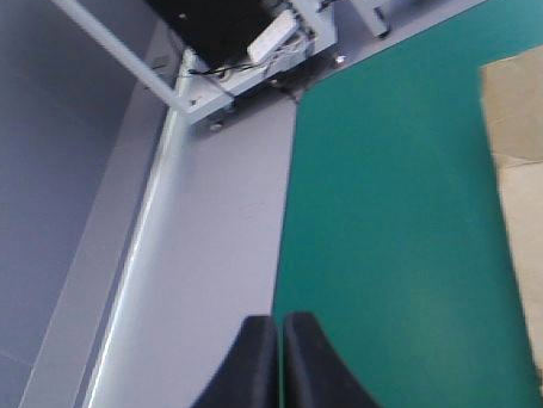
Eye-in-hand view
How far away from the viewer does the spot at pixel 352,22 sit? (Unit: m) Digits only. 2.56
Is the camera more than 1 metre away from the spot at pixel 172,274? yes
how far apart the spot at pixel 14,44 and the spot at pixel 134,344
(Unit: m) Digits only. 1.49
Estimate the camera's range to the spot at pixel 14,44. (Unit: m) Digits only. 2.71
